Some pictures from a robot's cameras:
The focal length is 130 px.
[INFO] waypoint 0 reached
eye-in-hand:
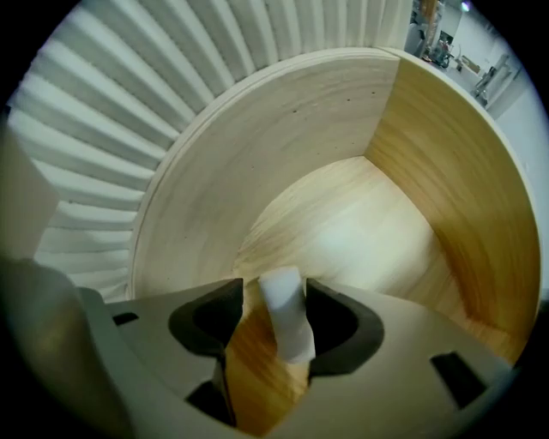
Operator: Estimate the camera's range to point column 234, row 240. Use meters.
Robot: 0.118 m
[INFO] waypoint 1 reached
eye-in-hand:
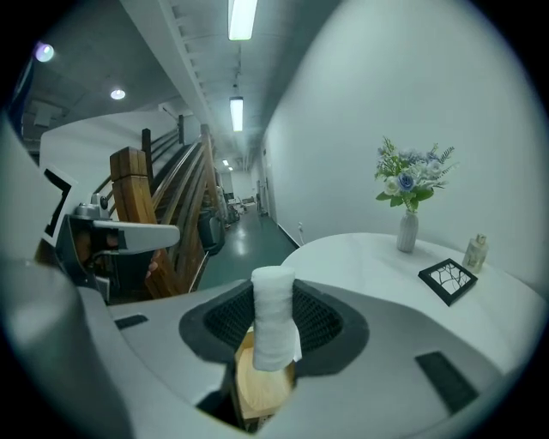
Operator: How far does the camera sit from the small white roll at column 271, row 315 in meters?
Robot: 0.095 m
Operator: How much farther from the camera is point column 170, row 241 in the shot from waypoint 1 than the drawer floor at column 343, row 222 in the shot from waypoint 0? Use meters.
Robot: 0.023 m
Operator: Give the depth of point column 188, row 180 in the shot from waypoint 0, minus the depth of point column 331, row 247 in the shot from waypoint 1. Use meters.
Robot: -0.359 m
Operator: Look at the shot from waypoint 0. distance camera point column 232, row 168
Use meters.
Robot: 0.069 m
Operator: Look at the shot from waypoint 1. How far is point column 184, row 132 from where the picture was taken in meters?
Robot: 3.308 m
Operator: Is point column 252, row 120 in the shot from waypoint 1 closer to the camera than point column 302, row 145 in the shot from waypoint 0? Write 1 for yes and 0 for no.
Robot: 0
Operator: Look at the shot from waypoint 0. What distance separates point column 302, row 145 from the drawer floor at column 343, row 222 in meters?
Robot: 0.075 m
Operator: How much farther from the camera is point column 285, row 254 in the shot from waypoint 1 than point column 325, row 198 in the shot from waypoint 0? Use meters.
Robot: 1.620 m
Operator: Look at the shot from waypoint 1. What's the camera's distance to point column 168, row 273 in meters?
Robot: 0.635 m
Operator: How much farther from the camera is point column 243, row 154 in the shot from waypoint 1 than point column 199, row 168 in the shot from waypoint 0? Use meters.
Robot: 3.584 m
